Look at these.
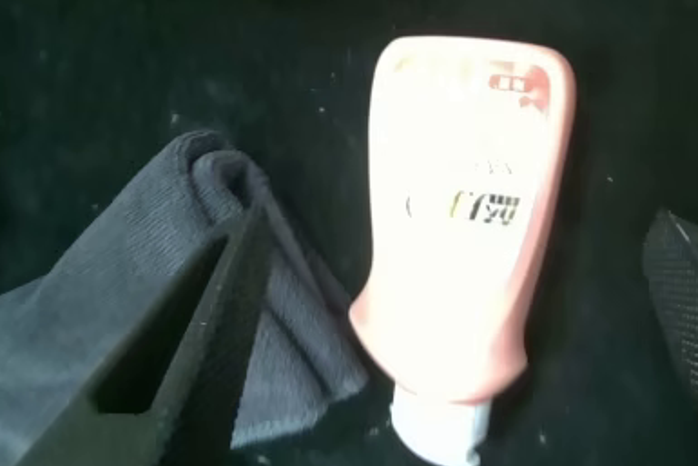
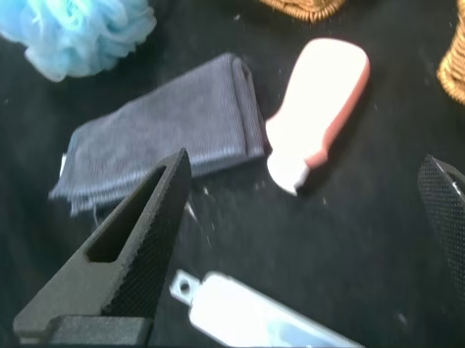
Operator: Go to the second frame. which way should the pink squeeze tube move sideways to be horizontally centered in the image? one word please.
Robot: left
